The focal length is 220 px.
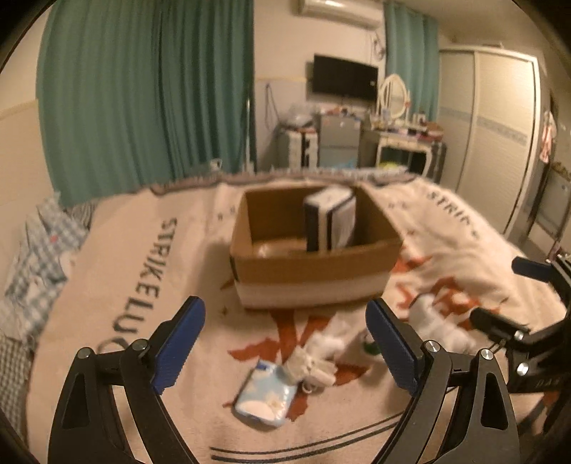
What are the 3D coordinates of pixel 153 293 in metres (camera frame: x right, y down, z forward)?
(-0.212, 0.089, 0.305)

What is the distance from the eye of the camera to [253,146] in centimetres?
201.4

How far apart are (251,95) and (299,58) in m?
0.61

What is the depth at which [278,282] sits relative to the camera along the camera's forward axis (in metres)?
0.25

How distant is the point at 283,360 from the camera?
24.2 cm

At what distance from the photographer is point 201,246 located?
0.41 metres

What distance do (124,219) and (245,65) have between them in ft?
6.48

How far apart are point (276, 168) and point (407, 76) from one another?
1.84m

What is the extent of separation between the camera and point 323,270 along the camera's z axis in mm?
245

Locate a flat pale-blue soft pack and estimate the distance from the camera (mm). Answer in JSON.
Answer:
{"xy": [266, 396], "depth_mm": 184}

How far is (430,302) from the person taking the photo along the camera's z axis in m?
0.23

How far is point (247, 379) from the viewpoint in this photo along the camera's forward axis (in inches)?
8.57

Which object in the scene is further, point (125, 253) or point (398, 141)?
point (398, 141)

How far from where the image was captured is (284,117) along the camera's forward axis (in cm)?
188.2

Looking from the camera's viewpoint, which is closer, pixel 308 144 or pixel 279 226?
pixel 279 226

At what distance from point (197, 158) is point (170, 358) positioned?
2.26 m

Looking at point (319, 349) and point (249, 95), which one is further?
point (249, 95)

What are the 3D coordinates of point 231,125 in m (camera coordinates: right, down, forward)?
(-0.515, -1.107, 1.904)
